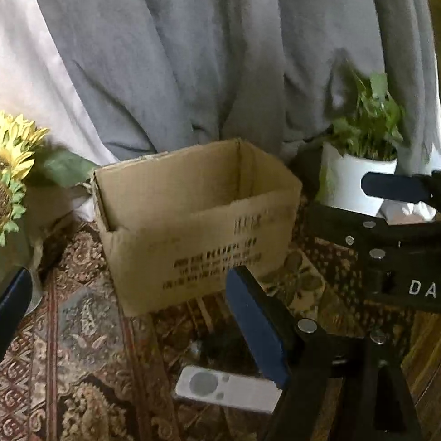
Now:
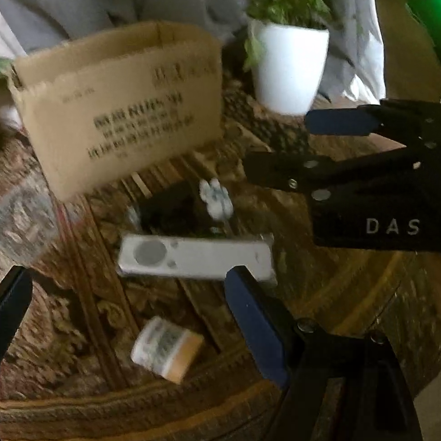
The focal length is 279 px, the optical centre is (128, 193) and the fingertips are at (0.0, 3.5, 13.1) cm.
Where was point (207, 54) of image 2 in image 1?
[288, 202]
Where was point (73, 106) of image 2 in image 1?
[158, 250]
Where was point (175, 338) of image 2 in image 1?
out of view
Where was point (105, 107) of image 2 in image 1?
[187, 252]
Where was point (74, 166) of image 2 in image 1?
[147, 292]
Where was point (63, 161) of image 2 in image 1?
[137, 288]
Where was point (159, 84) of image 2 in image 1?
[239, 231]
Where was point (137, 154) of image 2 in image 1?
[205, 285]
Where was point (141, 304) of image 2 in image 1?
[187, 423]
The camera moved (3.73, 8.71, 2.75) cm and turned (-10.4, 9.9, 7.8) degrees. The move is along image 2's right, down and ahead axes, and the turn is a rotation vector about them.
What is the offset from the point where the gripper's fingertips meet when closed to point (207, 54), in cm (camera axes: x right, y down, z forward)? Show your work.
Match in image 1: (288, 202)
Lens distortion: too large to triangulate
Depth by eye ~ 26.5 cm
Right of the camera ~ 8.5 cm
Down from the camera ~ -15.1 cm
From the fingertips = (right, down, depth) - fingertips = (8.5, -15.1, 26.5) - (0.0, 3.5, 13.1) = (8.5, -18.6, 13.4) cm
Between the fingers? no
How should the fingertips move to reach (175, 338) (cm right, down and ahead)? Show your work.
Match in image 1: out of view, so can't triangulate
Depth by eye ~ 16.3 cm
Right of the camera ~ 3.1 cm
Down from the camera ~ 9.5 cm
From the fingertips = (right, down, depth) - fingertips = (3.1, 9.5, 16.3) - (0.0, 3.5, 13.1) = (3.1, 6.0, 3.2) cm
Between the fingers? no
